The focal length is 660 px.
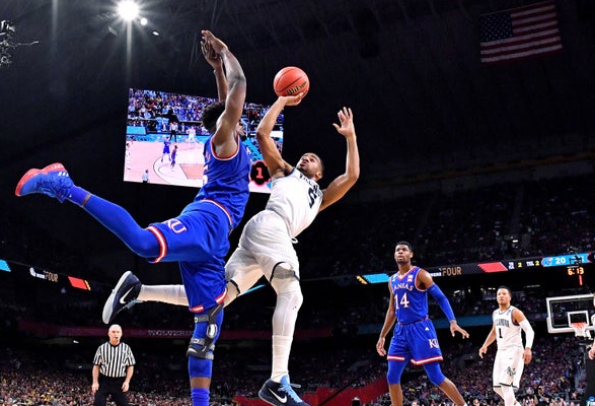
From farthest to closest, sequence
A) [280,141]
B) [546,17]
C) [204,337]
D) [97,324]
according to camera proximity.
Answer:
[97,324]
[280,141]
[546,17]
[204,337]

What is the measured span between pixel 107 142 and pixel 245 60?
7.67 meters

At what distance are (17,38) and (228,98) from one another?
19.5m

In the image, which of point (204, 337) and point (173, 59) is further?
point (173, 59)

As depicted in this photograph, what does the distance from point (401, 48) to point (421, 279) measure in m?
19.0

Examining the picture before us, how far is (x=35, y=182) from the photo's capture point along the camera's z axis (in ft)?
13.4

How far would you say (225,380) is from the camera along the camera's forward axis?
29.9 m

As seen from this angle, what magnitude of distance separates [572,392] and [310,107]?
50.5ft

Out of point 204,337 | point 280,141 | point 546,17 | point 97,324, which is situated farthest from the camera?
point 97,324

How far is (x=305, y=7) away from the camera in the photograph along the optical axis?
2305 centimetres

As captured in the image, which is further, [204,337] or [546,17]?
[546,17]

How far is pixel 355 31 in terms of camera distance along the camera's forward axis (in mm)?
24241

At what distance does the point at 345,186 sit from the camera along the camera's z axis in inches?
209

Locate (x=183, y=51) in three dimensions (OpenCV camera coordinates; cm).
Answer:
(-429, -574, 2503)

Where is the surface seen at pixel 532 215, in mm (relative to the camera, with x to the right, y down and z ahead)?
(10511, 566, 29140)

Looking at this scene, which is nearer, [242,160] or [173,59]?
[242,160]

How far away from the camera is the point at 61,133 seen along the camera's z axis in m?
28.1

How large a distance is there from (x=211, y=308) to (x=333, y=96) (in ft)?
78.6

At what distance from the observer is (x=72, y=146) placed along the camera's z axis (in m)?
29.0

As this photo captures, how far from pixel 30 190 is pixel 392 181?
30185mm

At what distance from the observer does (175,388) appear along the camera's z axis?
29.2 meters

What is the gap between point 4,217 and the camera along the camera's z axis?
29.1 m

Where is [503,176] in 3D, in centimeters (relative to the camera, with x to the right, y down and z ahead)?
(1008, -132, 3199)
